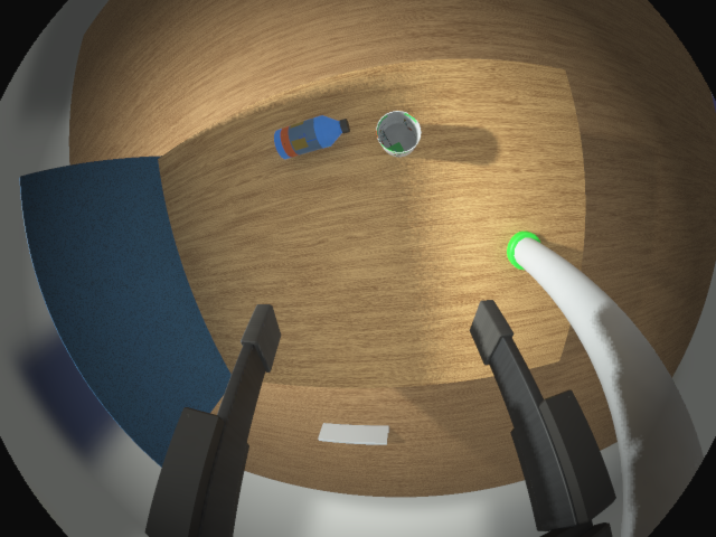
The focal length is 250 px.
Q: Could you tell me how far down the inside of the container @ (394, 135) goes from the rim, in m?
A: 0.09
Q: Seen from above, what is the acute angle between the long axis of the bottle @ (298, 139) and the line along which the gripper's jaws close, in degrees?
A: 11
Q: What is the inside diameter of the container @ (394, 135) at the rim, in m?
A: 0.07
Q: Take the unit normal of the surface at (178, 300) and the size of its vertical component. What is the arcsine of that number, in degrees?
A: 0
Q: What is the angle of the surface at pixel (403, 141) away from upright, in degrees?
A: 90
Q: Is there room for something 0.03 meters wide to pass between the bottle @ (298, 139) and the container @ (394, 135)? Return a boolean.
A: true
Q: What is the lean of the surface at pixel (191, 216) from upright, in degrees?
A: 90
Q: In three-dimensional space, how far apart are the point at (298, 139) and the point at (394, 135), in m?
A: 0.19
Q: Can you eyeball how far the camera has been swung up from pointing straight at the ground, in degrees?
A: 23
